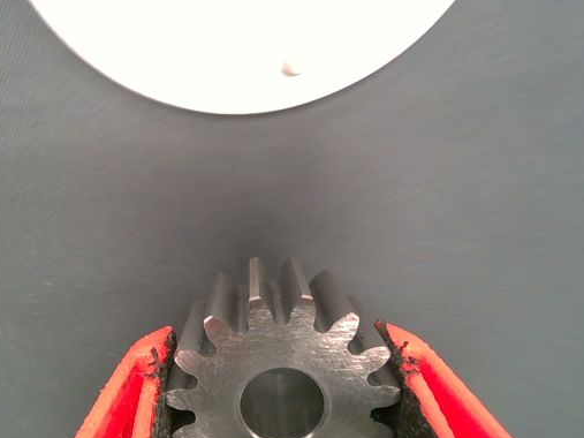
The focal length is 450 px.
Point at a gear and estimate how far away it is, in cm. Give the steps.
Position in the image: (283, 399)
Endpoints: (176, 357), (386, 406)
Span in the image = √((386 − 176)² + (406 − 357)²) = 216 px
Real span ≈ 3.8 cm
Distance from the camera = focal length × real span ÷ span in the image = 450 × 3.8 ÷ 216 = 7.9 cm
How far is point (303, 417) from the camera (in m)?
0.080
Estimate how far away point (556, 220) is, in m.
0.127
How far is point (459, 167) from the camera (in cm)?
12.4
